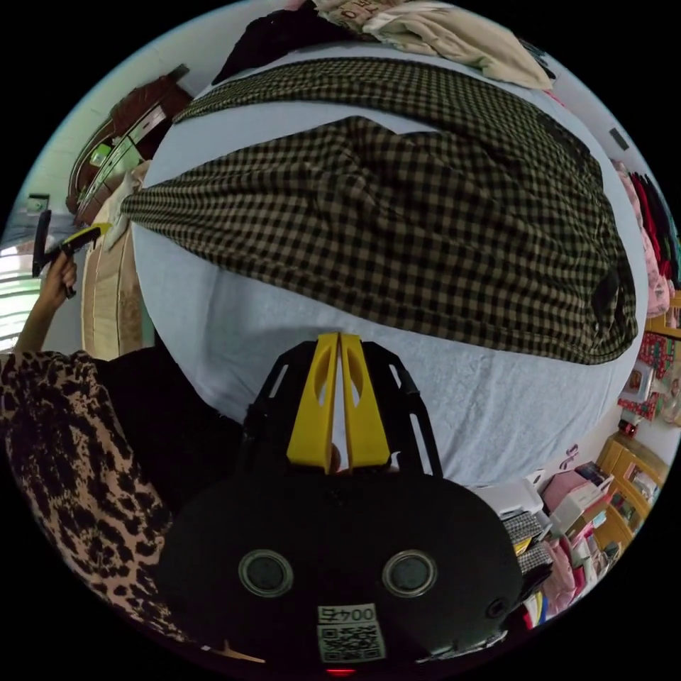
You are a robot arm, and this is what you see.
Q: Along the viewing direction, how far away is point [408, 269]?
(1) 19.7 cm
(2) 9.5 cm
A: 1
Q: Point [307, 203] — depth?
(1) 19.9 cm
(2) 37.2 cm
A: 1
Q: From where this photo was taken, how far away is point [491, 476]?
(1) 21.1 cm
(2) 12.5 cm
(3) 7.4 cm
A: 1
